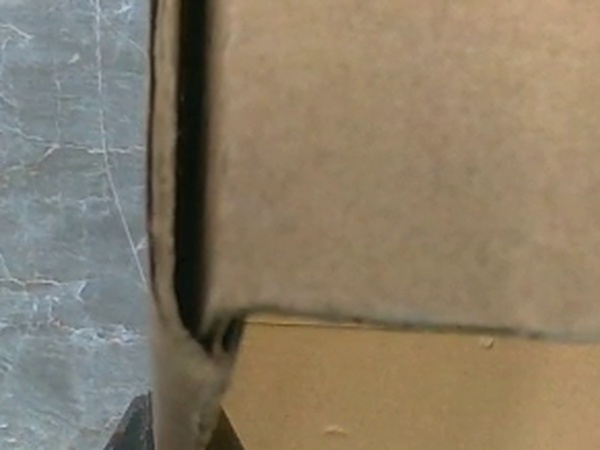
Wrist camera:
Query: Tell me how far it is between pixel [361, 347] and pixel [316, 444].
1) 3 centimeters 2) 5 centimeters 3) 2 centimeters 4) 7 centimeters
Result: 1)
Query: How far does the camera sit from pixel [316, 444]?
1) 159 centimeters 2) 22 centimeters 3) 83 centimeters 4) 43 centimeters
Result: 2)
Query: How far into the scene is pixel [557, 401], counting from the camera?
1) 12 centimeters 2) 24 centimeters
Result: 2)
